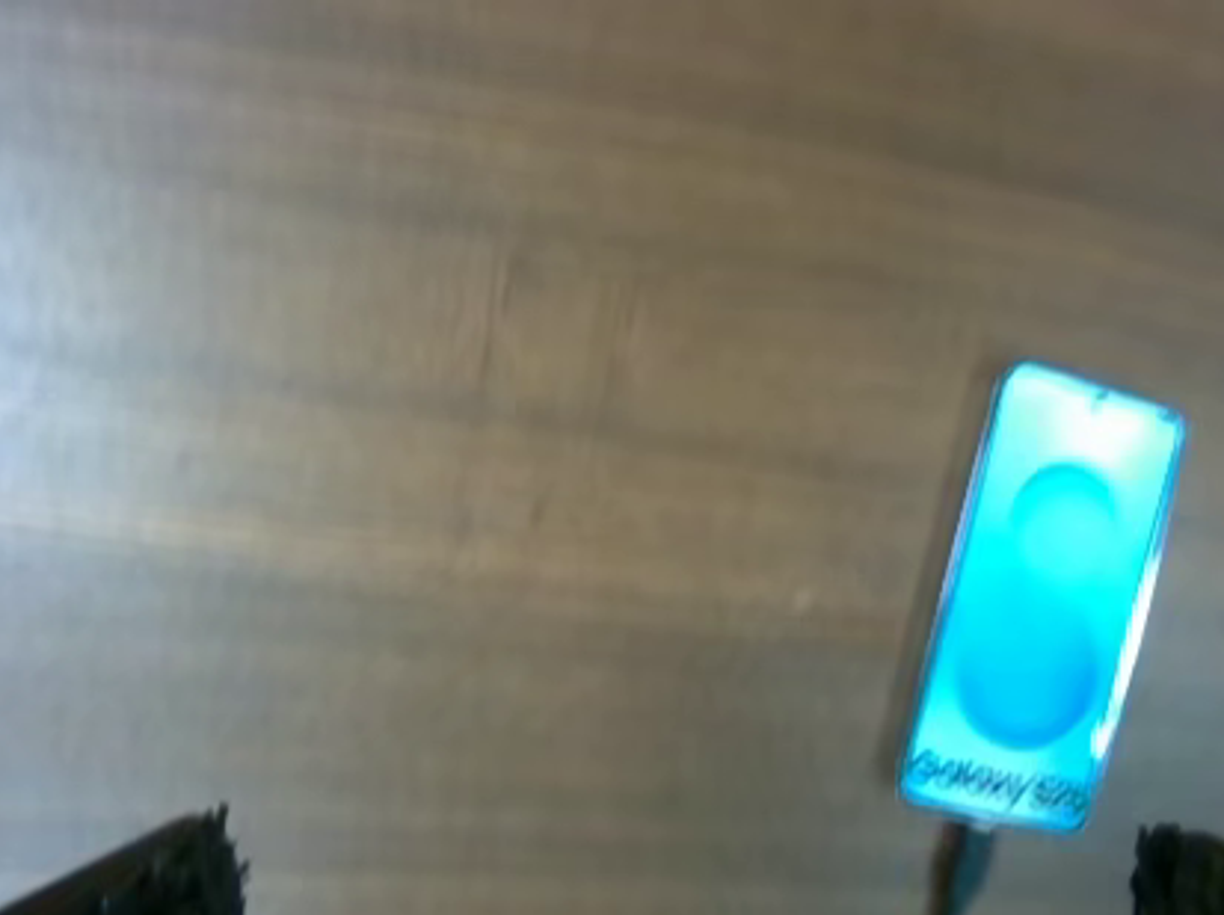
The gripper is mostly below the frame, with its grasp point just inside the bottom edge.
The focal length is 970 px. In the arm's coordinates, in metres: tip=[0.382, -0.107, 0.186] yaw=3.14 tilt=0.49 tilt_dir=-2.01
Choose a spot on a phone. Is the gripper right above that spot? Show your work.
Phone: at (1044, 596)
Going straight down, the gripper lands at: (560, 636)
Offset right in the image: about 0.157 m
Offset up in the image: about 0.010 m
Image right, in the arm's axes = (cos(yaw), sin(yaw)) = (cos(3.14), sin(3.14)) = (-1.000, 0.002)
Image up, in the arm's axes = (-sin(yaw), cos(yaw)) = (-0.002, -1.000)
Move = offset right * image right + offset up * image up = 0.157 * (-1.000, 0.002) + 0.010 * (-0.002, -1.000) = (-0.157, -0.010) m
Target = tip + move = (0.382, -0.107) + (-0.157, -0.010) = (0.225, -0.117) m
Length of the move = sqrt((-0.157)^2 + (-0.010)^2) = 0.157 m
Lined up (within 0.02 m)? 0.157 >= 0.02, so no
